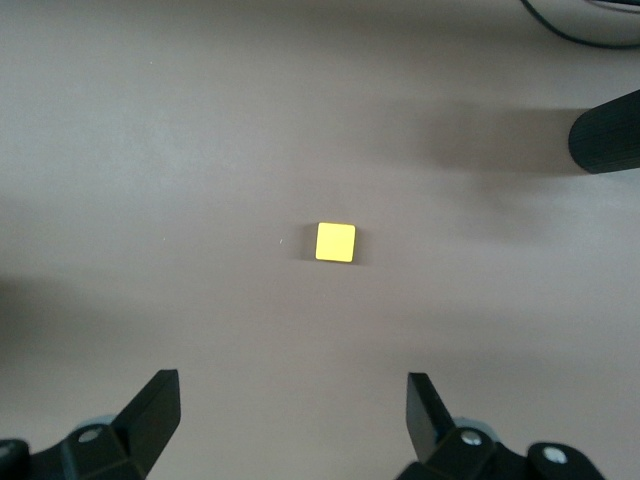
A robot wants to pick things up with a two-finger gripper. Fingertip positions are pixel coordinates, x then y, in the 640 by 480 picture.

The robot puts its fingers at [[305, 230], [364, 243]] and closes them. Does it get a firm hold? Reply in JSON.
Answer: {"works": true}

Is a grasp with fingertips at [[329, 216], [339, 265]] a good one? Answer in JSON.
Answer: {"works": true}

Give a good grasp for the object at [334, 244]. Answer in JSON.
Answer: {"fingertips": [[310, 238], [358, 243]]}

